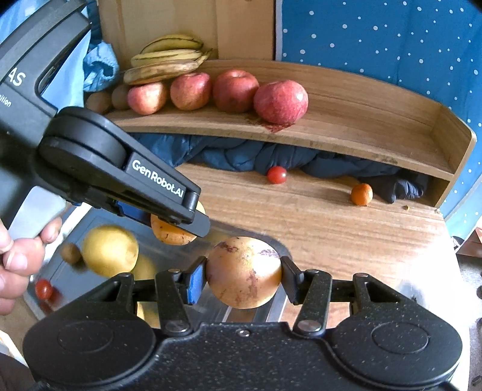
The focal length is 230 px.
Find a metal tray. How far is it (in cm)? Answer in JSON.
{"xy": [71, 281], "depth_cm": 19.9}
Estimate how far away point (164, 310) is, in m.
0.06
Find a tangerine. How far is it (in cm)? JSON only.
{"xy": [362, 193], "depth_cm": 25.6}
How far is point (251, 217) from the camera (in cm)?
26.2
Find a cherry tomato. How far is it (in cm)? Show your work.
Position in the image: (276, 174)
Opposite edges: (266, 175), (286, 175)
Size in pixels = 286 - 266 = 20 px
Actual size ≈ 2.6 cm
Depth = focal length * actual size / size in pixels = 230 * 2.6 / 20 = 29.9 cm
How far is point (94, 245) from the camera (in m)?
0.18
